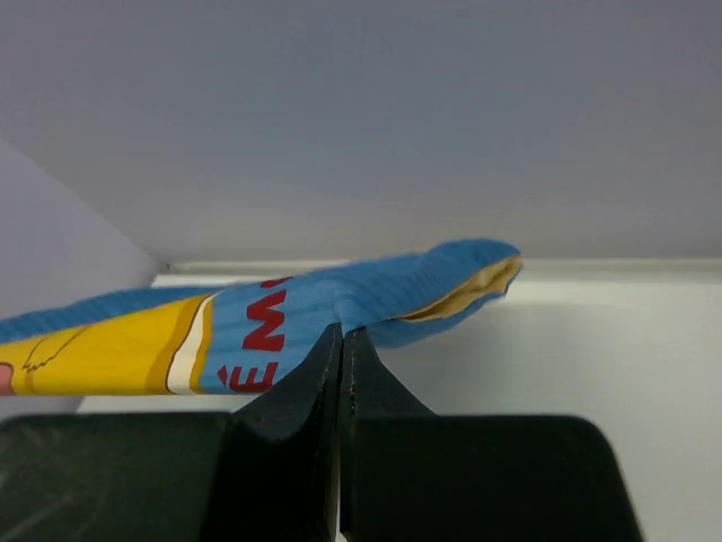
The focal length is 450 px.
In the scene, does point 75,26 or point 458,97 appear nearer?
point 458,97

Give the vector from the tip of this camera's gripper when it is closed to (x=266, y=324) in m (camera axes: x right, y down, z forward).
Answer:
(-0.033, 0.001, 0.027)

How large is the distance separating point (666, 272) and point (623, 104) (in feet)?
0.752

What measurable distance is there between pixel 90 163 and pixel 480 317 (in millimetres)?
615

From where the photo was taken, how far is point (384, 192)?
54.4cm

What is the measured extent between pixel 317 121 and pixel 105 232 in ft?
1.910

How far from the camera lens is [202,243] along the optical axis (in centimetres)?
80.0

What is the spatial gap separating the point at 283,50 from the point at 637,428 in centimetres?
49.0

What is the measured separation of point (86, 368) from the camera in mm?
202

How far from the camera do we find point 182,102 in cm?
50.6

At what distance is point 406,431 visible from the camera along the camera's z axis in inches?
1.30

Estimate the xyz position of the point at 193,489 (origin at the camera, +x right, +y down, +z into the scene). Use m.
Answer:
(-0.012, 0.015, 0.031)

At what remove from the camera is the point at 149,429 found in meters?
0.033

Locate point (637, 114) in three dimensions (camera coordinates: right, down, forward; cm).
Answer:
(23.0, -13.4, 36.9)

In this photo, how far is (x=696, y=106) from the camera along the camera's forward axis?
0.350 meters

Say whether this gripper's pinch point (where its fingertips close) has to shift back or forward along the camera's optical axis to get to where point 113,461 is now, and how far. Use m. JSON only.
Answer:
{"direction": "back", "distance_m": 0.117}

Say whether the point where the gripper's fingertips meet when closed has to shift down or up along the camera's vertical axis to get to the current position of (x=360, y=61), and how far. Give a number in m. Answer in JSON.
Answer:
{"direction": "up", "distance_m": 0.211}

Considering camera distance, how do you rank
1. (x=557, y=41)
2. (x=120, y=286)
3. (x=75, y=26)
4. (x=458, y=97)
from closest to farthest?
1. (x=557, y=41)
2. (x=458, y=97)
3. (x=75, y=26)
4. (x=120, y=286)

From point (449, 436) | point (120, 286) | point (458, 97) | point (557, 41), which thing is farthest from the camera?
point (120, 286)

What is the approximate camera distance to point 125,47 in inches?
18.12

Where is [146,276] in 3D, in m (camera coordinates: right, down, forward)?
(-0.452, 0.004, 0.923)

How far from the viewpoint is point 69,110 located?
0.575m

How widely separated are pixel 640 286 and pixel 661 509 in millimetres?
231

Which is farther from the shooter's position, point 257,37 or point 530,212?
point 530,212

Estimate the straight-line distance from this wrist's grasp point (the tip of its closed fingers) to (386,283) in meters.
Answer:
0.035

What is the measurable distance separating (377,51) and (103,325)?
0.311 metres

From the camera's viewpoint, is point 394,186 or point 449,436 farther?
point 394,186
